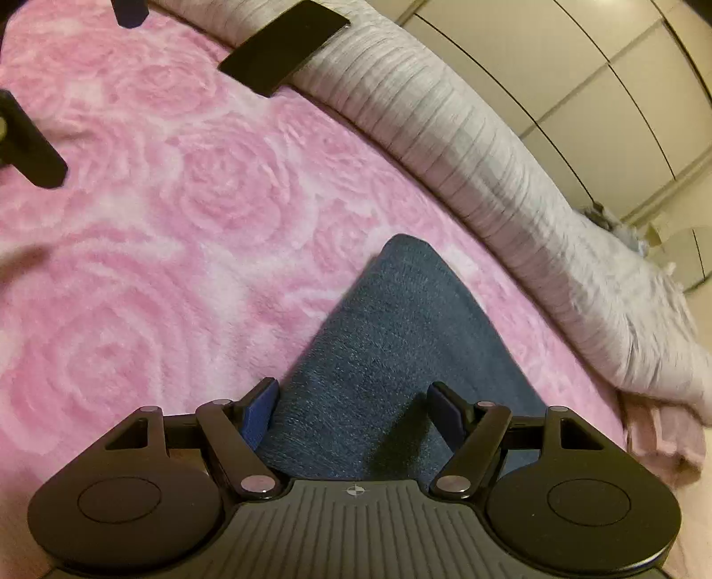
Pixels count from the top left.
> Distance from camera: which is greater, the spot at pixel (245, 414) or the spot at pixel (290, 336)?
spot at pixel (290, 336)
> From the camera, how far is the spot at pixel (357, 570) (cm)? Just the number.
3.9
> Report the depth value at the spot at pixel (216, 229). Use cm. Just the number.
16.4
> Depth estimate for the spot at pixel (262, 316), please. Use cm. Just the number.
15.8
